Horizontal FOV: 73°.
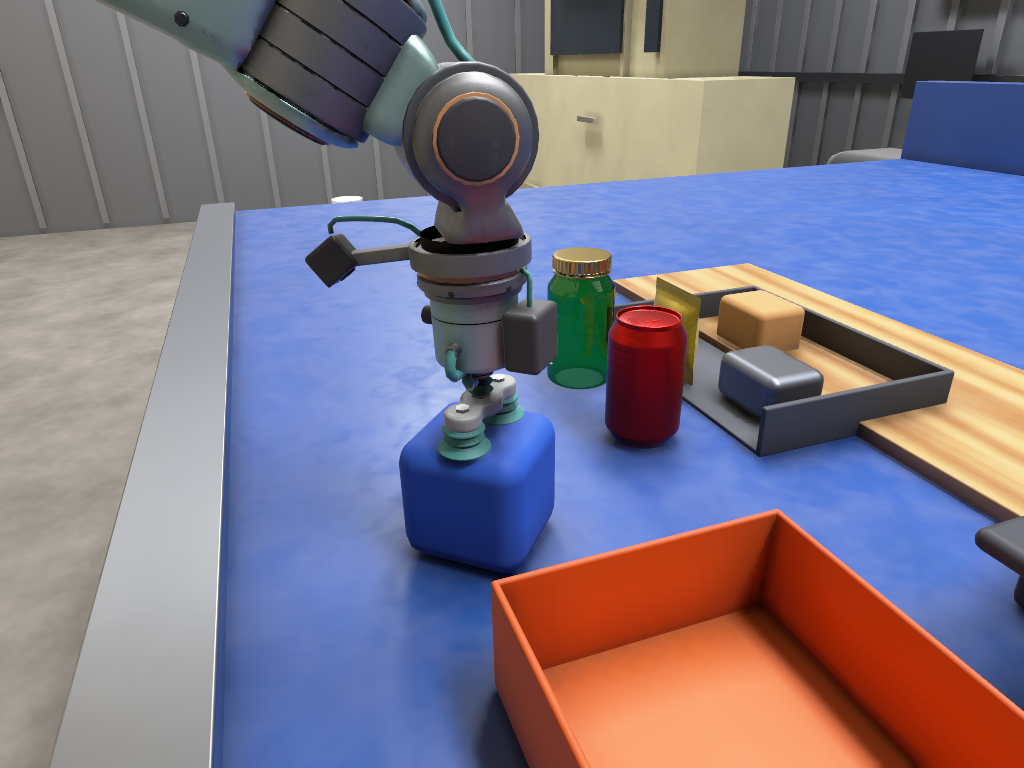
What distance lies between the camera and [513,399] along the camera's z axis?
17.89 inches

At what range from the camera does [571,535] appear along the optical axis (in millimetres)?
483

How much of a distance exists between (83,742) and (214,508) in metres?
0.184

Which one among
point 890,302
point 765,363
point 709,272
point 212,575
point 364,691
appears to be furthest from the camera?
point 709,272

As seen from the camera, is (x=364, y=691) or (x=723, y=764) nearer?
(x=723, y=764)

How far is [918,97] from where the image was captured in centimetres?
206.4

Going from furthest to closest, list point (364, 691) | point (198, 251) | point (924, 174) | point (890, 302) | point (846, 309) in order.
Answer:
point (924, 174), point (198, 251), point (890, 302), point (846, 309), point (364, 691)

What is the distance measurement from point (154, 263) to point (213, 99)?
1.751 m

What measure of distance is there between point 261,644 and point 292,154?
6210mm

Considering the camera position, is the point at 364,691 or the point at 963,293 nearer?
the point at 364,691

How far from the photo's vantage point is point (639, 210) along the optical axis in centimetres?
150.2

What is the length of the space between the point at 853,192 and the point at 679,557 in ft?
5.128

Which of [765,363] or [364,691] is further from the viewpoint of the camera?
[765,363]

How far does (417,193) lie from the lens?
21.184 ft

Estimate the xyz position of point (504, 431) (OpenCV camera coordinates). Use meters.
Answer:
(-0.005, 0.030, 0.445)

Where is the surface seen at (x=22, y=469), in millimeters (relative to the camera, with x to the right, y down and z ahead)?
(-1620, 283, 2305)

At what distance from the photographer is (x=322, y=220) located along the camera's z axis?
1467mm

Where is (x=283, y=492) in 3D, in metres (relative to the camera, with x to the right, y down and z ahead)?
(-0.177, 0.084, 0.538)

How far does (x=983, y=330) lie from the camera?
822 millimetres

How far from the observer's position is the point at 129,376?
2.982 metres

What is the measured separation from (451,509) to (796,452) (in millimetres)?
312

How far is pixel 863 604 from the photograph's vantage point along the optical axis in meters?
0.334

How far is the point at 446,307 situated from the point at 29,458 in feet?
8.414
